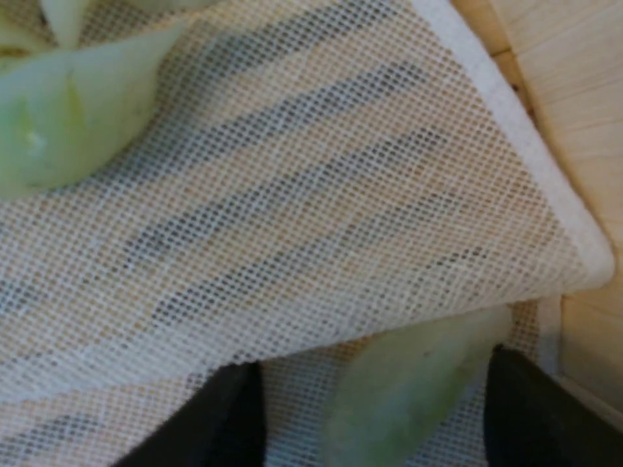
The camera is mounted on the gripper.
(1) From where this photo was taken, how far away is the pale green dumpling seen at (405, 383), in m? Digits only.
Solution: 0.114
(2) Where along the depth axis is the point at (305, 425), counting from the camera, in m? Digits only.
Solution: 0.117
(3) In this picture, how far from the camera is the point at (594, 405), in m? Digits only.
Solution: 0.109
